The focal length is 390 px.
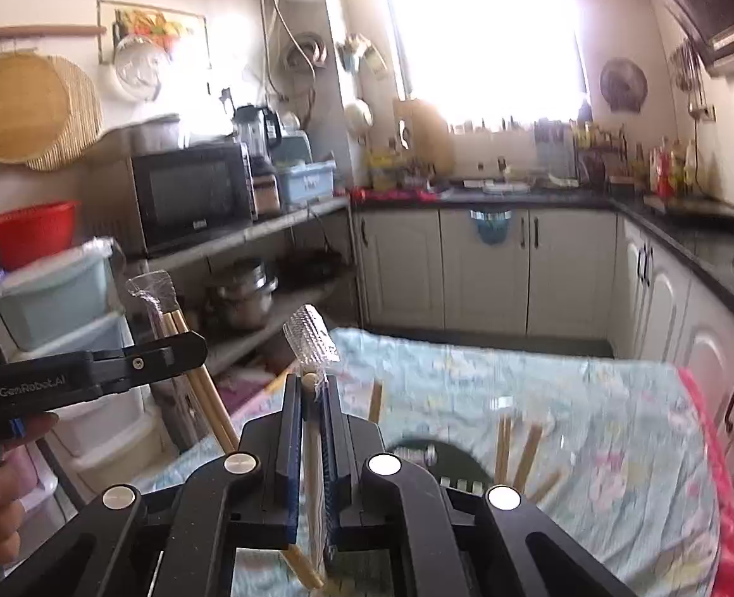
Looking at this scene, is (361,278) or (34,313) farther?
(361,278)

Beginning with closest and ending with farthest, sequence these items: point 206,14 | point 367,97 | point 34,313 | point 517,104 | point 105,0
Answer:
1. point 34,313
2. point 105,0
3. point 206,14
4. point 517,104
5. point 367,97

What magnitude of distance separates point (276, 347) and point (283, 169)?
2.343ft

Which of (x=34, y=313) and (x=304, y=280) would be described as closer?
(x=34, y=313)

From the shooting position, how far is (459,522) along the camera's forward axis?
6.9 centimetres

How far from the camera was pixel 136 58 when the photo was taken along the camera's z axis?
3.394 ft

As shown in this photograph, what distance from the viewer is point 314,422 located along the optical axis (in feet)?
0.39

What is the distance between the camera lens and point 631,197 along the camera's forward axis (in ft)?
4.63

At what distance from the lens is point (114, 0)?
0.90 meters

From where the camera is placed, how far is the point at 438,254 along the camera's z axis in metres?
1.79

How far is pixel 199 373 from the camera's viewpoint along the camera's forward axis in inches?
6.90

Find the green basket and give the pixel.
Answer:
[431,462]

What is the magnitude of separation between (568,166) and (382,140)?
43.48 inches

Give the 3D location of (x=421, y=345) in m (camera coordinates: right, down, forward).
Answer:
(0.114, 0.097, 0.803)

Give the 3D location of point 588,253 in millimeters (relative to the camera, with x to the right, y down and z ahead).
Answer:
(984, -188, 1503)

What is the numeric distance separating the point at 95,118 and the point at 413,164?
1.63m

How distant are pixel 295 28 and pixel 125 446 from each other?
2185 millimetres

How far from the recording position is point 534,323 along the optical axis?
1.72m
